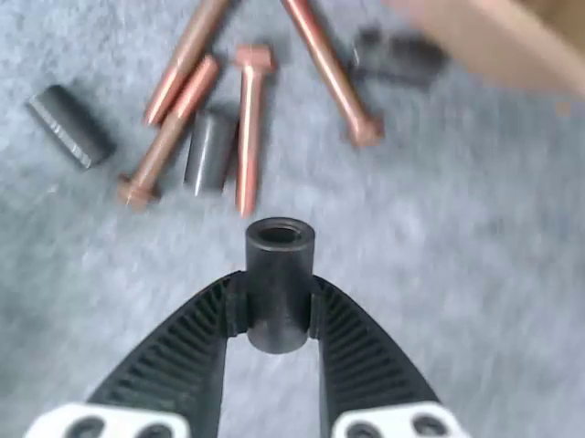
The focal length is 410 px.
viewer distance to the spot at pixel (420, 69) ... 16.1 centimeters.
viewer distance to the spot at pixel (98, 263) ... 20.9 centimeters.
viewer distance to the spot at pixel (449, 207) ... 19.9 centimeters.
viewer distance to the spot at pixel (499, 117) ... 18.4 centimeters.
